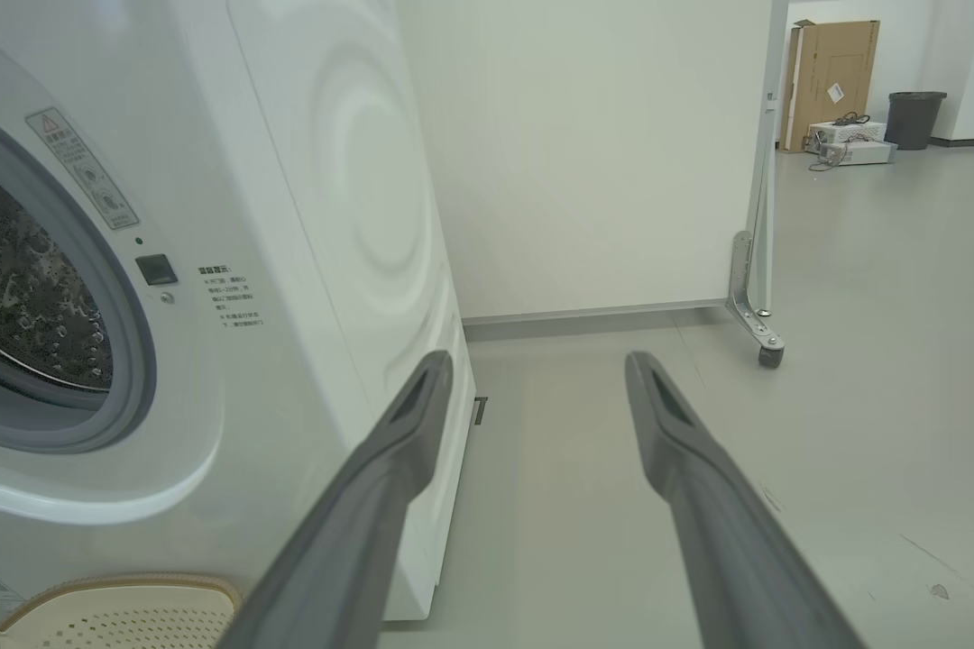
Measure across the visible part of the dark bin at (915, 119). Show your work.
Actual span ≈ 27.9 cm
Endpoints: (888, 117), (934, 122)
Span in pixels = √((934 - 888)² + (122 - 117)²) = 46 px
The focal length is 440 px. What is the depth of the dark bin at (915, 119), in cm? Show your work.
Depth = focal length × actual span / span in pixels = 440 × 27.9 / 46 = 266.9 cm
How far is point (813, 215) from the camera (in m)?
1.714
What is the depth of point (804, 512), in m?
0.587
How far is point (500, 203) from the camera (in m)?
0.908
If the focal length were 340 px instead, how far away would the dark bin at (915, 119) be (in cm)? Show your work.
Depth = focal length × actual span / span in pixels = 340 × 27.9 / 46 = 206.2 cm
